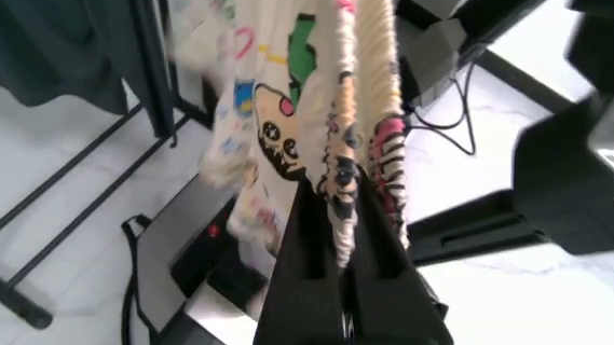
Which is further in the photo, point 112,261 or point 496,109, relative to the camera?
point 496,109

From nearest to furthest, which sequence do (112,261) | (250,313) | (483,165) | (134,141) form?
(250,313), (112,261), (134,141), (483,165)

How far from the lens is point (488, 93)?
1699mm

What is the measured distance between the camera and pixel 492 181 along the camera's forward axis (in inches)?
58.94

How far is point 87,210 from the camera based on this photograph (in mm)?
970

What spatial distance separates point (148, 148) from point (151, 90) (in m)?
0.48

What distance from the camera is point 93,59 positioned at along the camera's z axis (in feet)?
2.09

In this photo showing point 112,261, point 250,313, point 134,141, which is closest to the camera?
point 250,313

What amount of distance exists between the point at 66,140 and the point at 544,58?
193.0 centimetres

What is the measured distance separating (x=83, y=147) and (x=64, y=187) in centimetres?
13.8

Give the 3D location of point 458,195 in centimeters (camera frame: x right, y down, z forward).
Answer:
(59.3, 9.2, 138.5)

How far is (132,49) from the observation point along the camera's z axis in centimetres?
60.5

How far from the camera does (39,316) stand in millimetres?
819

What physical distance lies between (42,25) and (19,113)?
2.226ft

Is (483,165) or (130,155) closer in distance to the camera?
(130,155)

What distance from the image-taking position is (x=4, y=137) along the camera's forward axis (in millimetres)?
1013

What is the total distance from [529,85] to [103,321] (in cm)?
198.7

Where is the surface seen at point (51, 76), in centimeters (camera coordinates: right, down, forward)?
(-49.9, -18.9, 67.0)

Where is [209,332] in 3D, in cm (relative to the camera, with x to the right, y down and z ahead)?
(-13.3, 22.0, 47.2)

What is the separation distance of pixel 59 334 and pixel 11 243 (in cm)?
28.1

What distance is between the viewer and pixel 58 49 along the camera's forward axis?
0.60 metres

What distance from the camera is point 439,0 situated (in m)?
1.58
